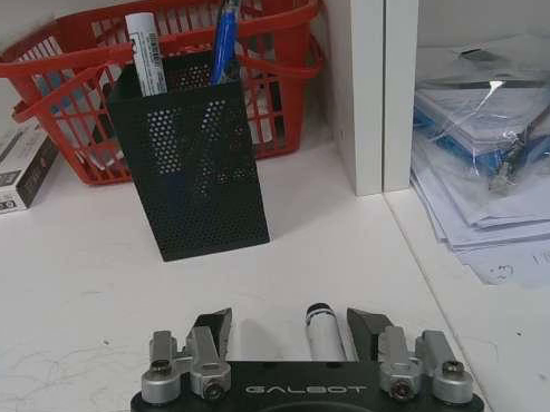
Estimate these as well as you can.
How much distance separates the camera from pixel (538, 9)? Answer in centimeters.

Around 48.8 cm.

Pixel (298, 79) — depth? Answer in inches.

I'd say 13.1 in.

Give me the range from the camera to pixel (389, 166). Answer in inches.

That's 12.0 in.

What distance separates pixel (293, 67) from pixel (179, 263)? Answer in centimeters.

I'd say 16.4 cm.

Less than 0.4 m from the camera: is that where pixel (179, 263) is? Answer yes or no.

Yes.

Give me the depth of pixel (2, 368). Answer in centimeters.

That's 23.2 cm.

